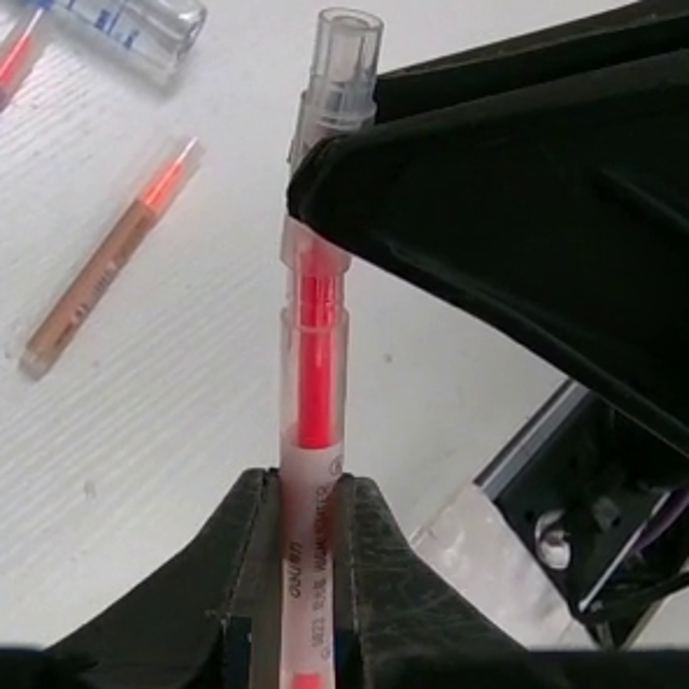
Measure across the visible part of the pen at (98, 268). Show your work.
Physical size ≈ 12.3 cm
Edge pixels: (23, 372), (193, 138)
Size in pixels = √((193 - 23)² + (372 - 138)²) = 289 px
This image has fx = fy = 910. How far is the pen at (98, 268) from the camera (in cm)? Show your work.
Distance from the camera = focal length × physical size / size in pixels = 910 × 12.3 / 289 = 38.7 cm
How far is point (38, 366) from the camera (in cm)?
34.9
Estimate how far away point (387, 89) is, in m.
0.117
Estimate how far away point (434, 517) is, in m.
0.428
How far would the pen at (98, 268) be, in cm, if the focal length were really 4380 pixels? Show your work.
Distance from the camera = focal length × physical size / size in pixels = 4380 × 12.3 / 289 = 186.4 cm
